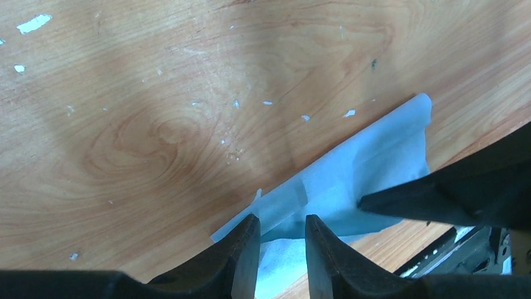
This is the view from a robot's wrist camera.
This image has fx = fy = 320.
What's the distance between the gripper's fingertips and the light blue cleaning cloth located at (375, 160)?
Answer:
approximately 2.7 in
